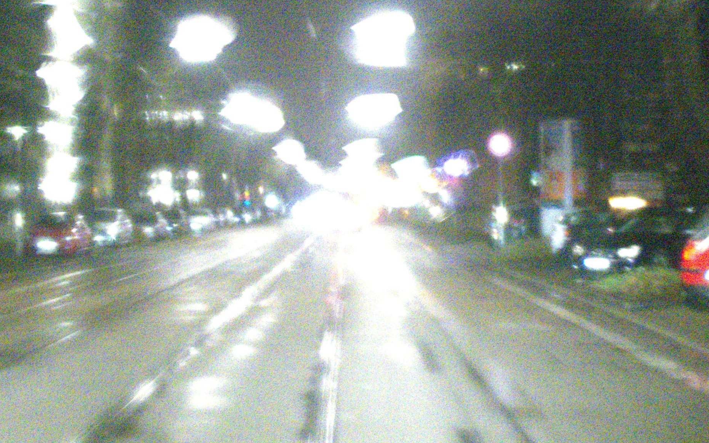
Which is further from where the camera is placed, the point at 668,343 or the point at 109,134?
the point at 109,134

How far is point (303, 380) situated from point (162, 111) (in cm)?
4774

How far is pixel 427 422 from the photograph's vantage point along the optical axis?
9156 millimetres

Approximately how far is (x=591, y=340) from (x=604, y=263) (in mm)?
9852

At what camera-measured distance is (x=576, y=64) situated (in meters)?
36.0

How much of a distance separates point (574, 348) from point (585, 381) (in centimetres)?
287

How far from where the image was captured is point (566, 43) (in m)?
38.0

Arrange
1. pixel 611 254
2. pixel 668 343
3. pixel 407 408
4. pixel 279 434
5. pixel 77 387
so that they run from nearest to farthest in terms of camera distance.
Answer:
1. pixel 279 434
2. pixel 407 408
3. pixel 77 387
4. pixel 668 343
5. pixel 611 254

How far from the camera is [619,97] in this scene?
3593 cm

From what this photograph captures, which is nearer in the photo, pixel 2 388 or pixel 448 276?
pixel 2 388

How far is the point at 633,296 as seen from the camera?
2031 centimetres

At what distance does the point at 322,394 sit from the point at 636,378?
328 cm

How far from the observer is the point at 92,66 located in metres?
47.4

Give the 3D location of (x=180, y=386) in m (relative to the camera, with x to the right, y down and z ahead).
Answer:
(-1.45, 1.37, 10.97)

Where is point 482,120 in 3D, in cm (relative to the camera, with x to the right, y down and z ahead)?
(357, -281, 3666)

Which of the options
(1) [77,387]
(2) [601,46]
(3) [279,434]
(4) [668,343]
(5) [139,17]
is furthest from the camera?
(5) [139,17]

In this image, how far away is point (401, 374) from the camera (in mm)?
11840

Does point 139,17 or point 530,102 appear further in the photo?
point 139,17

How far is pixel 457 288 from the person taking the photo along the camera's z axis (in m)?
36.8

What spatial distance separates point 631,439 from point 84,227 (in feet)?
115

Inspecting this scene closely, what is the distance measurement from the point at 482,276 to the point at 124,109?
16.9 meters

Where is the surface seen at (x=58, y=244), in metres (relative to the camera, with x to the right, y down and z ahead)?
(-9.38, 0.73, 41.58)

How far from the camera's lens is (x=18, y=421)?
367 inches
